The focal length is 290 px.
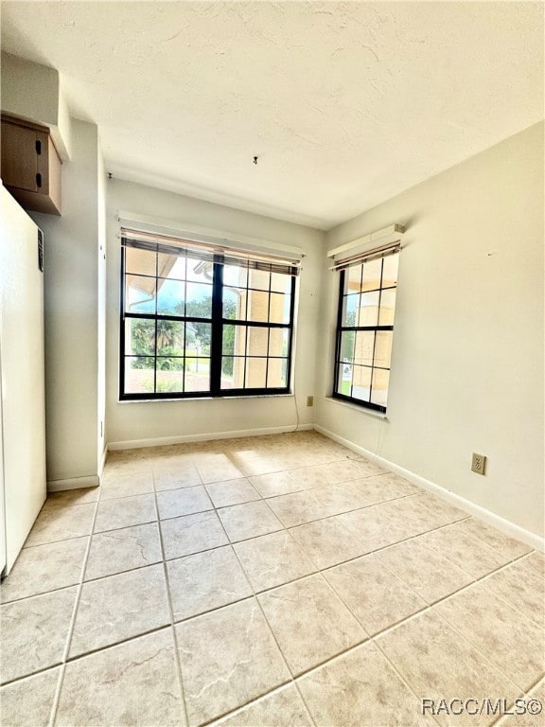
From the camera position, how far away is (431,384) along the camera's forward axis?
223 cm

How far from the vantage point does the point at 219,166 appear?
7.38 feet

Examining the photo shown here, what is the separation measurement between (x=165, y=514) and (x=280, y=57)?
8.33 ft

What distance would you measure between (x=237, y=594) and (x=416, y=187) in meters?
2.98

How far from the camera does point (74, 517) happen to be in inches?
67.7

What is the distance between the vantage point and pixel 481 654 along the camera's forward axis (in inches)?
41.5

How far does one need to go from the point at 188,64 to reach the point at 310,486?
2.66 m

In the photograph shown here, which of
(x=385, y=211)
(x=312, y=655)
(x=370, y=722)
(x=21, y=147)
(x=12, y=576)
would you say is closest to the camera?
(x=370, y=722)

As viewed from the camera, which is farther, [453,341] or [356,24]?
[453,341]

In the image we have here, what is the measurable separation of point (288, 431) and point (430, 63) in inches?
123

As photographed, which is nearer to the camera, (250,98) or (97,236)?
(250,98)

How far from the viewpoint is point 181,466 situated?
2.46 m

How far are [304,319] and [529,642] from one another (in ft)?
9.46

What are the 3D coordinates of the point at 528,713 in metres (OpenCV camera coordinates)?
(0.80, 1.09, 0.89)

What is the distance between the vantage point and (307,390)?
3.56 metres

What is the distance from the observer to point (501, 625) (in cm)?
117

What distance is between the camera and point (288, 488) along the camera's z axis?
7.13 ft

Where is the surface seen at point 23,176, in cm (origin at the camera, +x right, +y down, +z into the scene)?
(-135, -101, 156)

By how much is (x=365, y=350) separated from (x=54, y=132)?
283cm

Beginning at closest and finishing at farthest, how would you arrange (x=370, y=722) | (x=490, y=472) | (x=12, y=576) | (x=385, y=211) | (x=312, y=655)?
(x=370, y=722), (x=312, y=655), (x=12, y=576), (x=490, y=472), (x=385, y=211)

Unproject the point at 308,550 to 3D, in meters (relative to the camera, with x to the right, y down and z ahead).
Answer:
(0.19, 1.00, 1.53)

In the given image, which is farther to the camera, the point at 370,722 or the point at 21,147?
the point at 21,147

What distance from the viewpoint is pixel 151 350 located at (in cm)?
282
